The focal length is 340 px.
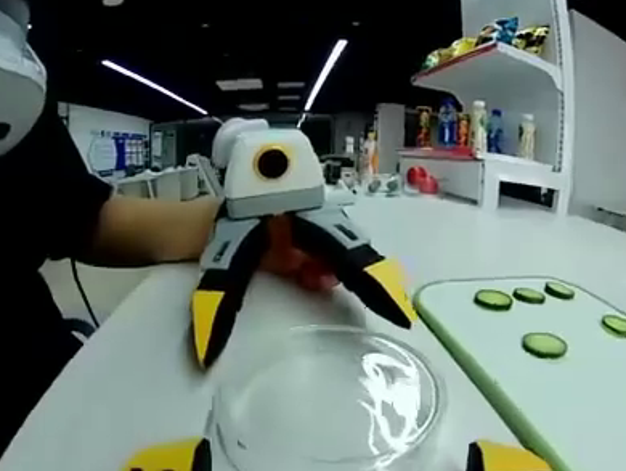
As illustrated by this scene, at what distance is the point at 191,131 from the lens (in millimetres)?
6601

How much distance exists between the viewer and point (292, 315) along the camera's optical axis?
251mm

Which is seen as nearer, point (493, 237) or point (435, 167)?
point (493, 237)

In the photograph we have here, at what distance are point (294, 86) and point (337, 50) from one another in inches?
74.62

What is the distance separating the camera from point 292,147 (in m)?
0.247

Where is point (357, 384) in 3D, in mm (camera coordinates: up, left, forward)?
(-79, -23, 167)

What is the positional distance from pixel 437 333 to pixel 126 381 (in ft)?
0.678

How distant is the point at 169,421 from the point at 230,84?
6.875m

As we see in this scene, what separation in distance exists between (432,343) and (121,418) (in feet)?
0.639

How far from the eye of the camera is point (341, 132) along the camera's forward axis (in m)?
6.653

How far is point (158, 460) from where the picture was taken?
0.077m

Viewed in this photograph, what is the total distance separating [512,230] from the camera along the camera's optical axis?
23.60 inches

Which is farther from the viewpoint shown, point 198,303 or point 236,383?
point 198,303

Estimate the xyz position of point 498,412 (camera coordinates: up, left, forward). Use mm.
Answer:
(-87, -94, 136)

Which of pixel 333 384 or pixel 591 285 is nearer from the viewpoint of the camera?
pixel 333 384

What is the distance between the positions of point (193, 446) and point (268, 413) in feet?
0.203

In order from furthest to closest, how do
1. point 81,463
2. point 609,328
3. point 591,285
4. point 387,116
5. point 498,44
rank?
point 387,116 → point 498,44 → point 591,285 → point 609,328 → point 81,463

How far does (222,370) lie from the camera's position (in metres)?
0.182

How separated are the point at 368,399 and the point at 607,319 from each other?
0.751 ft

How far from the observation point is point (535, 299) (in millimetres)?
248

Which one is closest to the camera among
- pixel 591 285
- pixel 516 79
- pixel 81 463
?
pixel 81 463

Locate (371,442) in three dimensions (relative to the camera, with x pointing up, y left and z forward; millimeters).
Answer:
(-89, -25, 126)

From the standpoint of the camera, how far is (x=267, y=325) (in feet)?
0.776
